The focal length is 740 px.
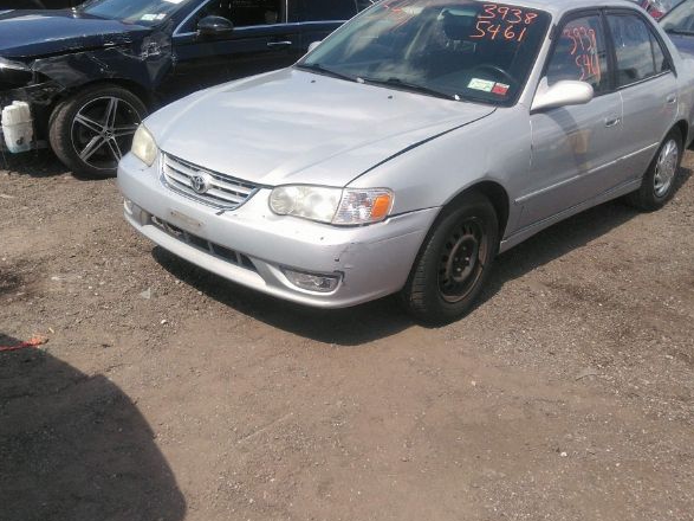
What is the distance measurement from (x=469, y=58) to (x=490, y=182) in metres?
0.91

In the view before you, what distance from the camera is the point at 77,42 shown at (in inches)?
211

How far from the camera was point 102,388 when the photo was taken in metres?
3.18

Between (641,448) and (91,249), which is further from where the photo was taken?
(91,249)

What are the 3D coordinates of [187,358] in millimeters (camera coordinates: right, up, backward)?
(-741, -452, -3447)

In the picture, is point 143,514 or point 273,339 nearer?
point 143,514

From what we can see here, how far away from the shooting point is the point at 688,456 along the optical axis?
3.04 meters

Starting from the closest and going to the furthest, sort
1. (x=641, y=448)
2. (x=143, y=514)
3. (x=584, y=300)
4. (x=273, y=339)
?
(x=143, y=514)
(x=641, y=448)
(x=273, y=339)
(x=584, y=300)

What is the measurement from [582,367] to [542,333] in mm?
339

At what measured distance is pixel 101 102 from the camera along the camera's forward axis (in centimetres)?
552

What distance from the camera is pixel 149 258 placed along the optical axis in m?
4.38

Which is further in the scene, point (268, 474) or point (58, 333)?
point (58, 333)

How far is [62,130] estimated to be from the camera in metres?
5.36

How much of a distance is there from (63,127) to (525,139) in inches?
132

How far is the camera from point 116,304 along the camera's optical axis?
3.88m

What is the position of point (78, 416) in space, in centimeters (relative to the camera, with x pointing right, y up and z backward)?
(-108, -63, -300)

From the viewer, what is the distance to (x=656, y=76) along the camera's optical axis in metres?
5.29

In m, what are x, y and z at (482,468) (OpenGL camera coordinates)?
(0.52, -0.79, -2.87)

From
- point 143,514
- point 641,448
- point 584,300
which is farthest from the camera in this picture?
point 584,300

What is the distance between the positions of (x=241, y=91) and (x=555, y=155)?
72.4 inches

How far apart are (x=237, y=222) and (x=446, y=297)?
118 centimetres

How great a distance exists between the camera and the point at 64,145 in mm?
5401

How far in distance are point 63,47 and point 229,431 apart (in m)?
3.57
